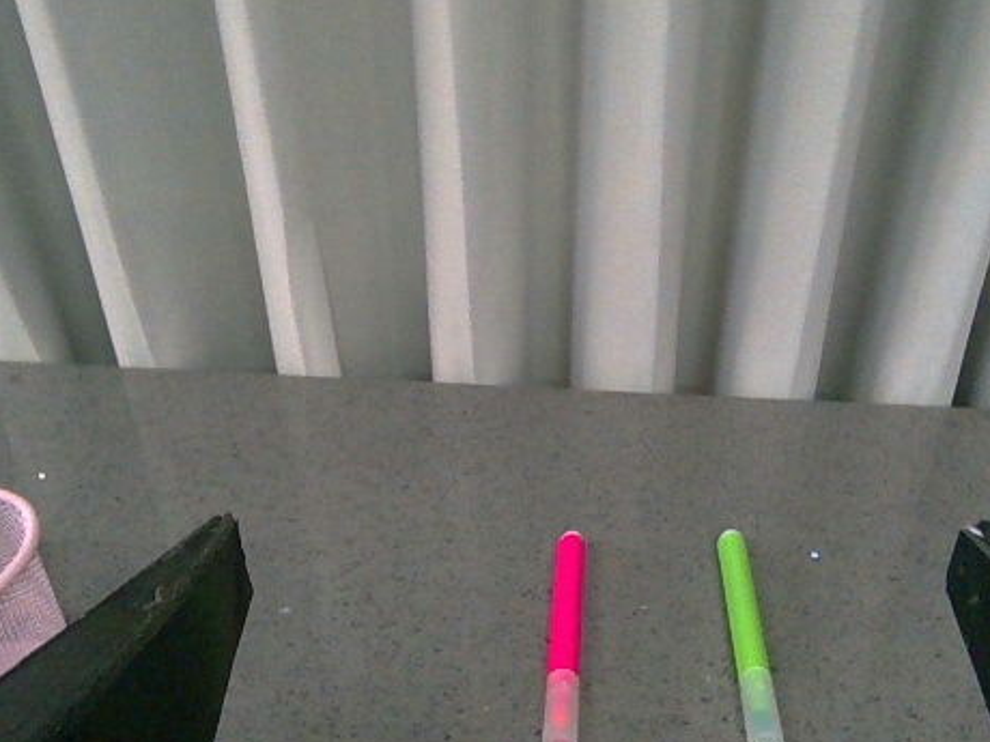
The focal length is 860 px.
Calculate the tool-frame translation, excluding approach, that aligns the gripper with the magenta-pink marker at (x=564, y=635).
It's 0.017m to the right and 0.259m down.
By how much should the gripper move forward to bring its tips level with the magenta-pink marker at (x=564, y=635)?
Roughly 0.217m ahead of the tips.
